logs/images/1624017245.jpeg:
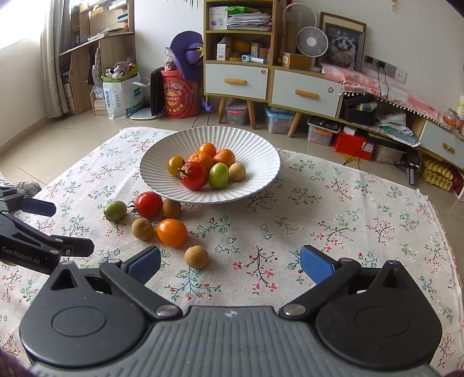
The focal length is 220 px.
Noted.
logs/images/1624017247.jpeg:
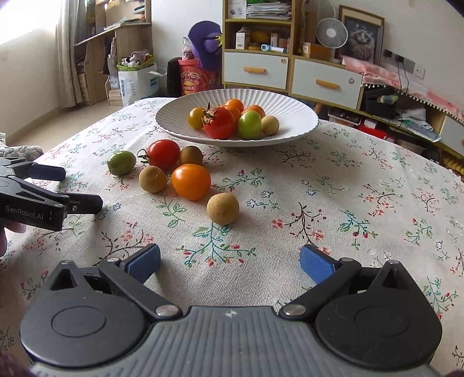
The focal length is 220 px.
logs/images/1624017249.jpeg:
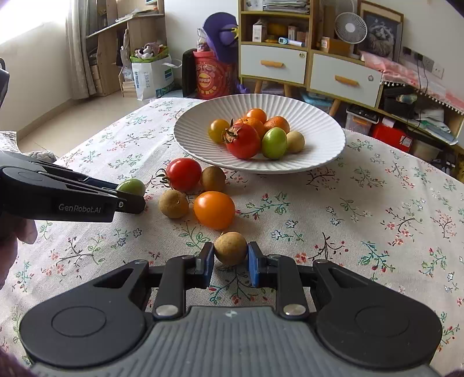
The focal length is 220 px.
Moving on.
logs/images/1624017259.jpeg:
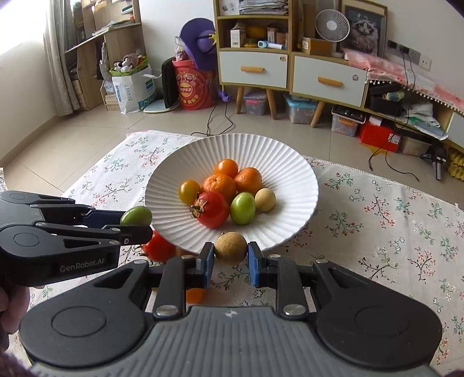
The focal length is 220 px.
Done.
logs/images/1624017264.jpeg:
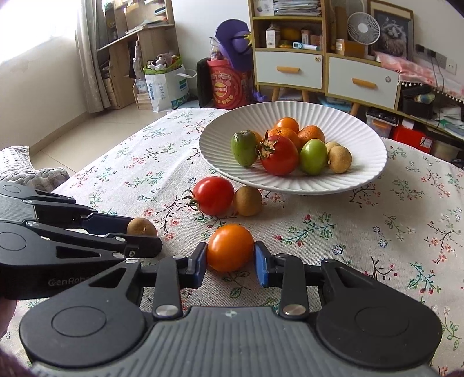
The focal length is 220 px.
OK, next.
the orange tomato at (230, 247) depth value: 0.131 meters.
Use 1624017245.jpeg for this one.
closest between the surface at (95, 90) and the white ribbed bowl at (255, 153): The white ribbed bowl at (255, 153).
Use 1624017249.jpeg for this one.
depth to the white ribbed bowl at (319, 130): 0.259 meters.
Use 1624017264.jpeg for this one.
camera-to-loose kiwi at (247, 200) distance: 0.183 meters.
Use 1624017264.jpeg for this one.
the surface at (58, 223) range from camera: 0.129 meters.
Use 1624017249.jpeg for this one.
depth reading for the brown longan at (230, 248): 0.134 meters.
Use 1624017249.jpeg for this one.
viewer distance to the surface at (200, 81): 1.259 meters.
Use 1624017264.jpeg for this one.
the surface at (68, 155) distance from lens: 1.217 meters.
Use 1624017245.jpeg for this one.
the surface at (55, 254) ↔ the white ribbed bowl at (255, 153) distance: 0.308 meters.
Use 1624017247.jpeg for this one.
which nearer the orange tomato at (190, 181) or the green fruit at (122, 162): The orange tomato.
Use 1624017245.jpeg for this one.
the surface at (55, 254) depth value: 0.113 meters.
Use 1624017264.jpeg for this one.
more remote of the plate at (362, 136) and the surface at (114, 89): The surface at (114, 89).
